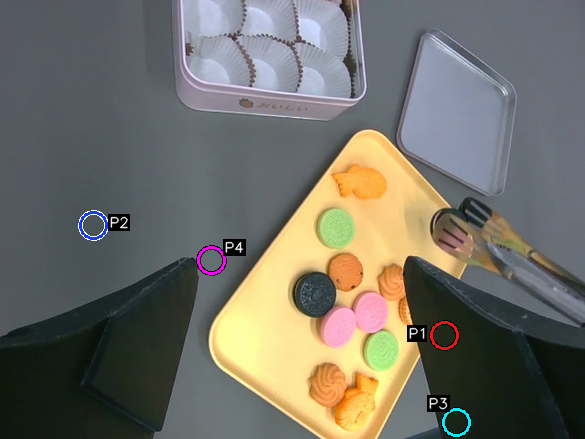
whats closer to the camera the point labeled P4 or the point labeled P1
The point labeled P1
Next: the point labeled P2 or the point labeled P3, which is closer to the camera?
The point labeled P3
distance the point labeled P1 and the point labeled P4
Approx. 26.4 cm
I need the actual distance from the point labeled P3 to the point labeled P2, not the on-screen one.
Approx. 30.2 cm
